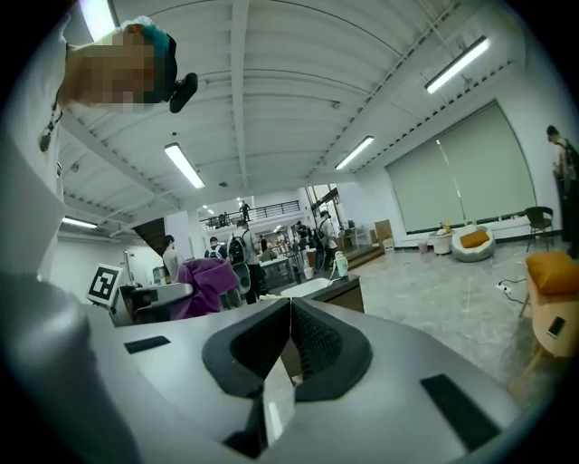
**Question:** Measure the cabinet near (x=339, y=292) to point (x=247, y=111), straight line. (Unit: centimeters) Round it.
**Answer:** 225 cm

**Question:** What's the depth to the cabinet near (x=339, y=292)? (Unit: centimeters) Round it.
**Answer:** 96 cm

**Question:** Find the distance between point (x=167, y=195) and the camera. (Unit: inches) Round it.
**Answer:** 98 in

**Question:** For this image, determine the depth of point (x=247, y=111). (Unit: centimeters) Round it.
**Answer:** 138 cm

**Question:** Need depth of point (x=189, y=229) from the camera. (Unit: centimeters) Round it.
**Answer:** 310 cm

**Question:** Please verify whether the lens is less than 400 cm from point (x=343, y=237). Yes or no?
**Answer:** no

